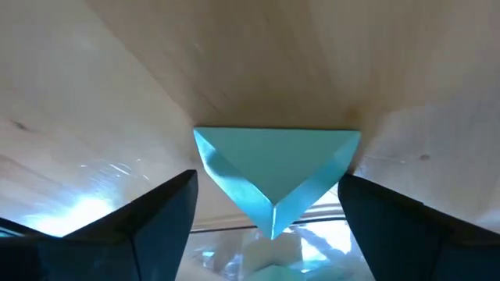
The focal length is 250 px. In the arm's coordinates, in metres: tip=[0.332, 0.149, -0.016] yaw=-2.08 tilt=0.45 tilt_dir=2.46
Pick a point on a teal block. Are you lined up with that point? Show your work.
Teal block: pixel (275, 167)
Going straight down, the gripper lands at: (273, 178)
Error right in the picture: about -0.001 m
Error up in the picture: about 0.024 m
Picture right, in the arm's axes = (cos(yaw), sin(yaw)) = (cos(-2.08), sin(-2.08)) = (-0.487, -0.873)
Picture up, in the arm's axes = (-sin(yaw), cos(yaw)) = (0.873, -0.487)
Move = error right * picture right + error up * picture up = -0.001 * (-0.487, -0.873) + 0.024 * (0.873, -0.487) = (0.021, -0.011) m
Goal = tip + move = (0.332, 0.149) + (0.021, -0.011) = (0.353, 0.138) m
Distance to move = sqrt(0.021^2 + (-0.011)^2) = 0.024 m
Lined up (within 0.02 m)? 0.024 >= 0.02, so no
